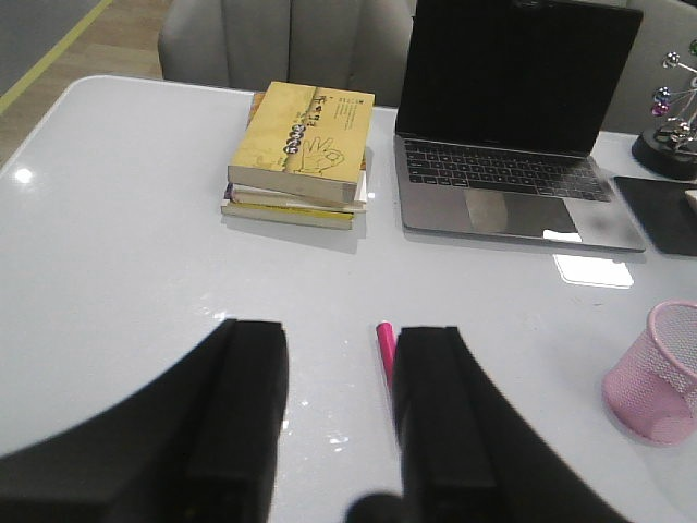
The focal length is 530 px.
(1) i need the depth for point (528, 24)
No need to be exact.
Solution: Approximately 28 in
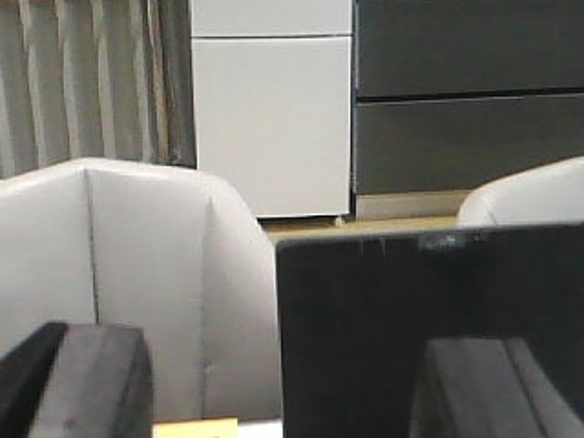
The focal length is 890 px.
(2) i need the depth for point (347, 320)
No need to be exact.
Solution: Approximately 30 in
